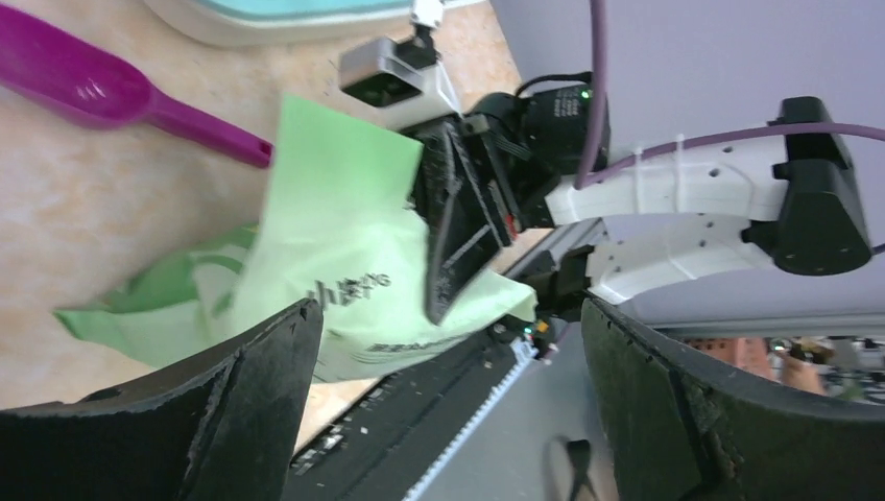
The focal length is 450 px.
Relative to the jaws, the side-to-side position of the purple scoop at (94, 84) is 10.6 inches to the left.
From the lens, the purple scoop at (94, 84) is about 13.3 inches away.
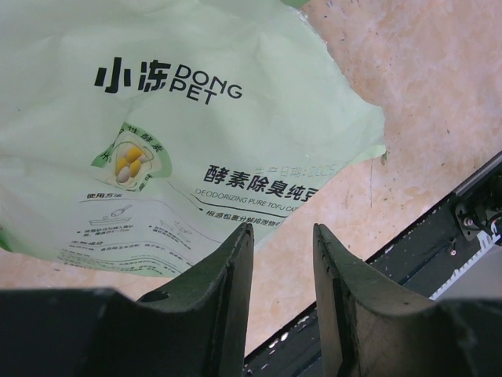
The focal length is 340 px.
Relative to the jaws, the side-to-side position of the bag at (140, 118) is 2.6 inches to the left.
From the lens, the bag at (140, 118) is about 6.1 inches away.
